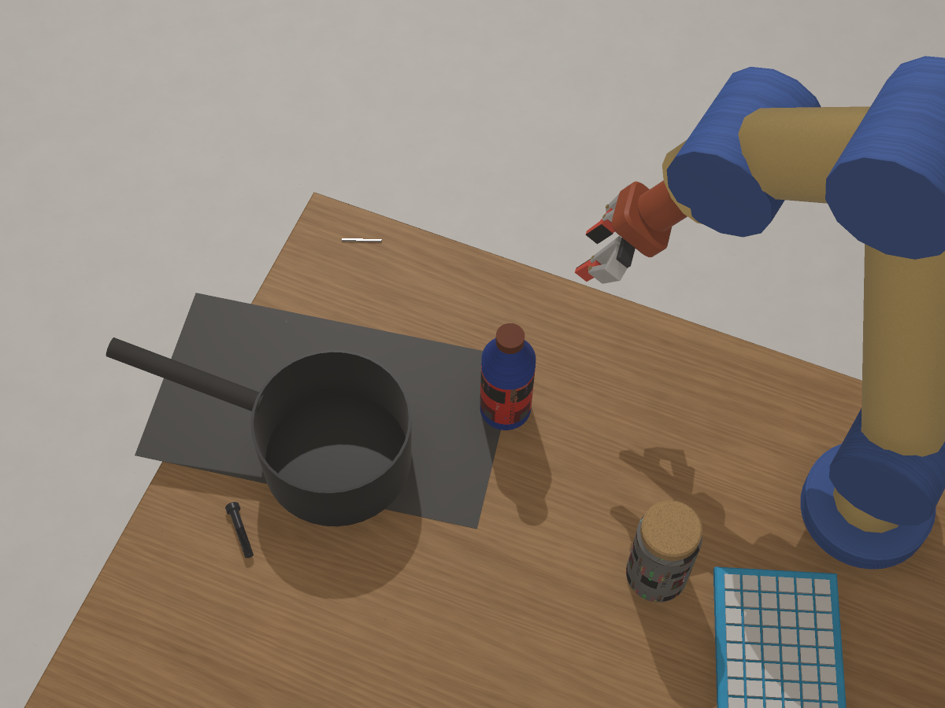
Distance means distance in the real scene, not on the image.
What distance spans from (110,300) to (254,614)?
112.7 cm

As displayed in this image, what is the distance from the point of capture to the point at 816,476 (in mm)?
1585

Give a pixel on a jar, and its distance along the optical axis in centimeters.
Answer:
(664, 551), 143.7 centimeters

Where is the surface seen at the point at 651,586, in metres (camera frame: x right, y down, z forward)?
(0.185, 0.240, 1.508)

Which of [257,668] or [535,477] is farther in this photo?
[535,477]

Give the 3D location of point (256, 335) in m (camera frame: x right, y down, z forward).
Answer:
(-0.252, -0.022, 1.703)

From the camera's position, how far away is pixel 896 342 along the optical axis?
1267 millimetres

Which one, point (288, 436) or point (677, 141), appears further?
point (677, 141)

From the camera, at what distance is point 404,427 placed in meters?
1.624

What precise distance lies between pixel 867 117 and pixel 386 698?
760 millimetres

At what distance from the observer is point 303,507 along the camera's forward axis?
1.554 metres

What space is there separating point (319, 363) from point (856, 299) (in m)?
1.268

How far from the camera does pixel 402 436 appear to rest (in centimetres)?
163.6

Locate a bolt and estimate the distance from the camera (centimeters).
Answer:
(239,528), 157.2 centimeters

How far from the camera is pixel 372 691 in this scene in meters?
1.499

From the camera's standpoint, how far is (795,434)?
1649 millimetres

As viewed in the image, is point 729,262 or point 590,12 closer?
point 729,262

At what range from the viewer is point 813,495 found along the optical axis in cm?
157.4

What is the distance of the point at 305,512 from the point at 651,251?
0.464 meters
